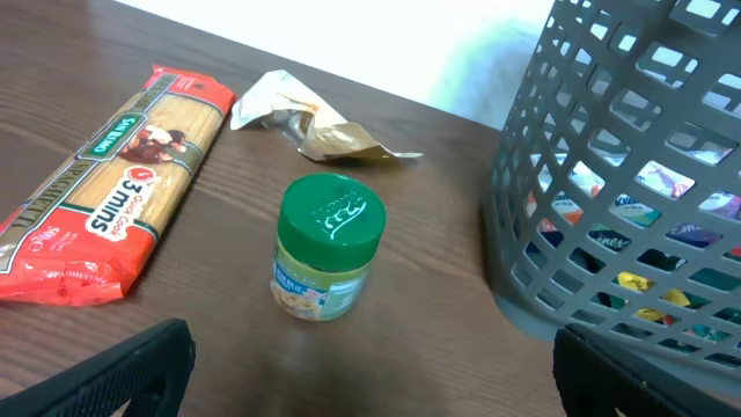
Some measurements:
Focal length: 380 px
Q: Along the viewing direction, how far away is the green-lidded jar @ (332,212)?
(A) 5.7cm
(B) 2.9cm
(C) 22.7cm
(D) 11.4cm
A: (C)
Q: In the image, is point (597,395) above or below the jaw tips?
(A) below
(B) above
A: (A)
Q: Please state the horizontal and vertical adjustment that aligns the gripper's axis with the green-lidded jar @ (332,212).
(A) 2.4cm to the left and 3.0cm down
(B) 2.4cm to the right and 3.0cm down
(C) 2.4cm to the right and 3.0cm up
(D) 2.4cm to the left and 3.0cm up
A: (A)
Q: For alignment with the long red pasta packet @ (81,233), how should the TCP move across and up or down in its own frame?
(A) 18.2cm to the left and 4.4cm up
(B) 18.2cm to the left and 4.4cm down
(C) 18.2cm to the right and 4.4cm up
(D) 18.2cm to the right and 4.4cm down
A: (B)
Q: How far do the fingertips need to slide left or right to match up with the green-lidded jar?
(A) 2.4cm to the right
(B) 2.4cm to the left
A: (B)
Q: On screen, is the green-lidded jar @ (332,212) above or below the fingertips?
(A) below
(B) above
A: (B)
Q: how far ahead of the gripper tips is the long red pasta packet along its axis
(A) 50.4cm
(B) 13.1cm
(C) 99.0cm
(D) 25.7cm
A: (B)
